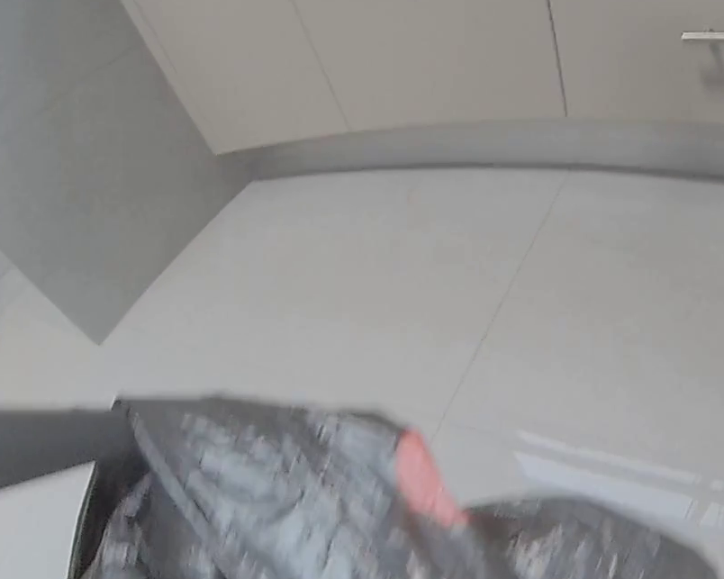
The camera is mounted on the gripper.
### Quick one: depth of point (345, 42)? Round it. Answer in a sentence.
Looking through the camera, point (345, 42) is about 0.68 metres away.

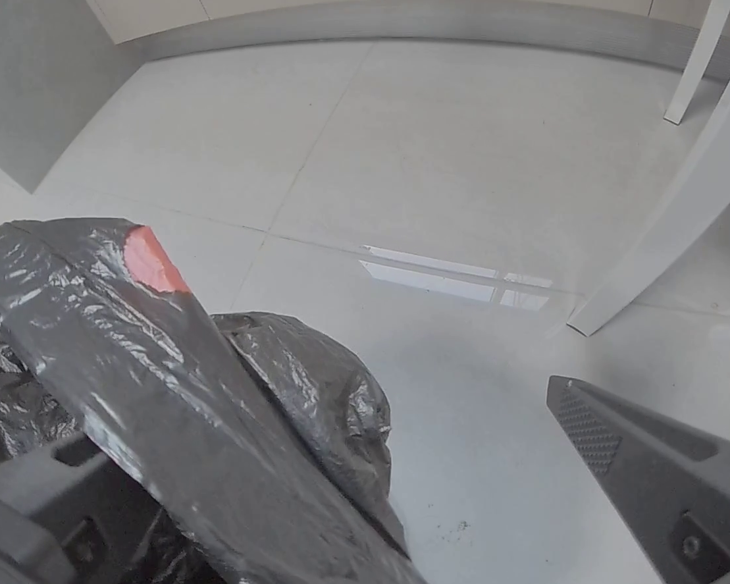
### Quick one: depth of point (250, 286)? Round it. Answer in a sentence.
Looking through the camera, point (250, 286) is about 0.40 metres away.

